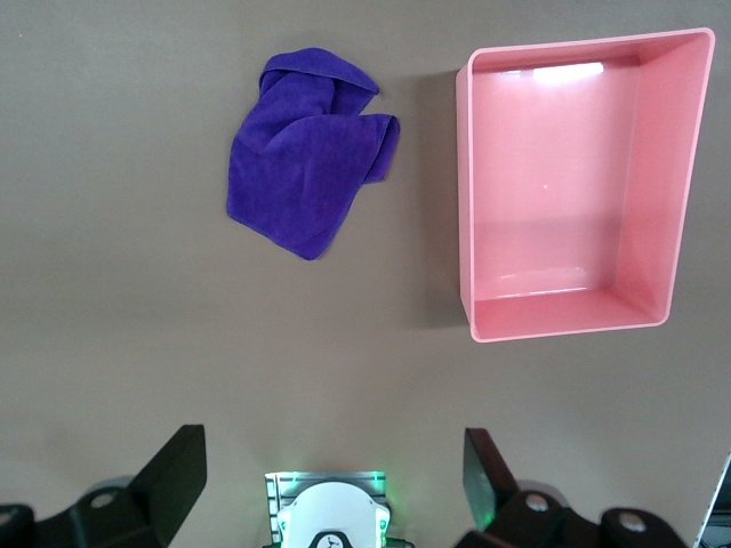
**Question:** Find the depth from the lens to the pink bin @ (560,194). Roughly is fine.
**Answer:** 57 cm

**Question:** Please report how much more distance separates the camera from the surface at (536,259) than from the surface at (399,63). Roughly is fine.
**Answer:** 8 cm

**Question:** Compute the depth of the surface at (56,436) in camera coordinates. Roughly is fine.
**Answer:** 68 cm

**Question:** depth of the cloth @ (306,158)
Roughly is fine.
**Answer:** 53 cm

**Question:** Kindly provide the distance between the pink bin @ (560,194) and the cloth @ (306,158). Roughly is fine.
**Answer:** 33 cm

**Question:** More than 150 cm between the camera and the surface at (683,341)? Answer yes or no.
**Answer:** no

